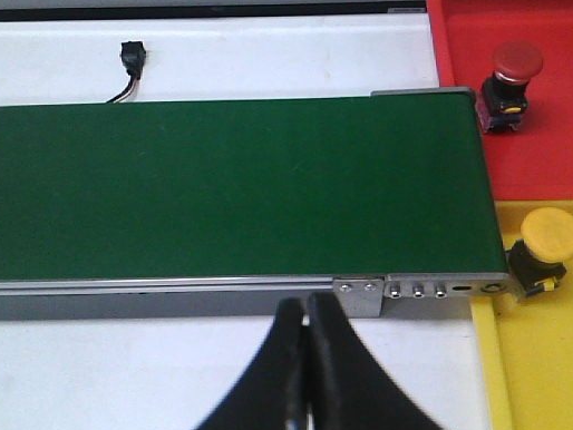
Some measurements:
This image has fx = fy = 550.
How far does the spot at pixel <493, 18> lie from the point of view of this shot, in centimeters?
53.8 cm
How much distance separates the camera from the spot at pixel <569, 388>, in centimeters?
36.4 cm
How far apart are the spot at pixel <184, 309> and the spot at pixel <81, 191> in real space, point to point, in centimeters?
11.0 cm
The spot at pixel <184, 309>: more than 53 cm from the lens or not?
nope
